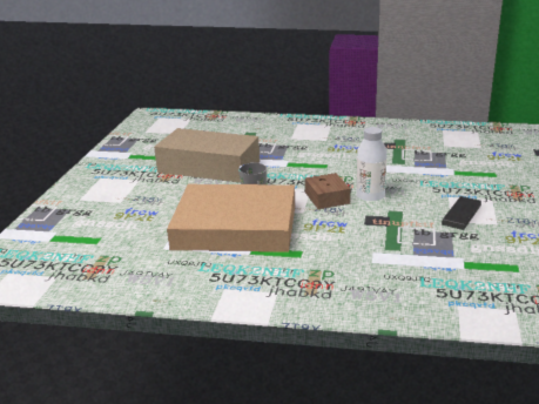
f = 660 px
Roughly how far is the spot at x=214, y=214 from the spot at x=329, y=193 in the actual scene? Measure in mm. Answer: 199 mm
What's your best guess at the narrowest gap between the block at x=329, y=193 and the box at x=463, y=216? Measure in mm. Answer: 160 mm
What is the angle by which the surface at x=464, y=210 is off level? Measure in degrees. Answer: 1°
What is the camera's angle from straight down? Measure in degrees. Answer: 62°
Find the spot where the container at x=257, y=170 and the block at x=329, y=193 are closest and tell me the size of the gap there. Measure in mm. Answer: 67 mm
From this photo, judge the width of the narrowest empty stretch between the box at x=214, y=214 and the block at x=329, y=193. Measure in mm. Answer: 30 mm
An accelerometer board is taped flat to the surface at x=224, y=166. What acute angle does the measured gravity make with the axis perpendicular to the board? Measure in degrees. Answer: 90°
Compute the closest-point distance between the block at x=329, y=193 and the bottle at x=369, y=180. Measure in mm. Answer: 21 mm
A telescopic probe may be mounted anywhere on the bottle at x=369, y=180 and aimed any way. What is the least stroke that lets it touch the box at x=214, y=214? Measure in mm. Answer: 110 mm
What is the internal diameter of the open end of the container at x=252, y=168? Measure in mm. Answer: 46 mm
